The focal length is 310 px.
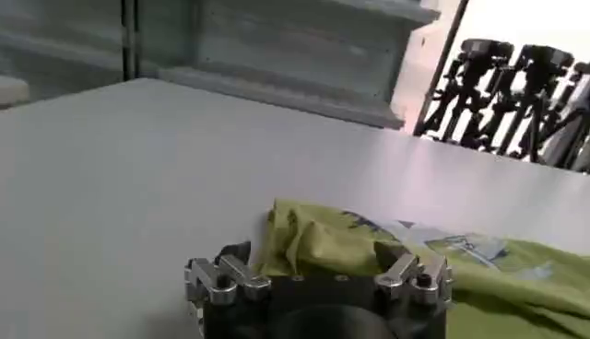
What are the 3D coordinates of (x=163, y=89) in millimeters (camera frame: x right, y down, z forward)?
(-268, -169, 612)

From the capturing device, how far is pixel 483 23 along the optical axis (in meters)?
1.432

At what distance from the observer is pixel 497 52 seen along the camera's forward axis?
1036 millimetres

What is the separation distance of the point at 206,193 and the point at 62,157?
5.94 inches

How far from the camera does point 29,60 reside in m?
1.393

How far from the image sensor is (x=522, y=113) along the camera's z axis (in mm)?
1212

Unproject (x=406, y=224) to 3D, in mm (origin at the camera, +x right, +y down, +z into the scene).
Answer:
(106, 49, 292)

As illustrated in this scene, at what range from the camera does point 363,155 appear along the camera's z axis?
49.1 centimetres

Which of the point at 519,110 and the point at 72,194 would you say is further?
the point at 519,110

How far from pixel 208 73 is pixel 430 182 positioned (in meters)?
0.988

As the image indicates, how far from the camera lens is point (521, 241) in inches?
11.55

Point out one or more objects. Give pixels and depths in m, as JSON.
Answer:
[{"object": "bunched cloth", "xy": [318, 241], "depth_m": 0.230}]

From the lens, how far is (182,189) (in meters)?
0.292

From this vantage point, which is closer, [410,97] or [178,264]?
[178,264]

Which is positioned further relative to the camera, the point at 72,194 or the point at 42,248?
the point at 72,194

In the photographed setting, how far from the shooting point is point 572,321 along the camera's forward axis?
21.7cm

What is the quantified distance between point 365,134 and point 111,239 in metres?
0.488

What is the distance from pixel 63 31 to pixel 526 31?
6.944 feet
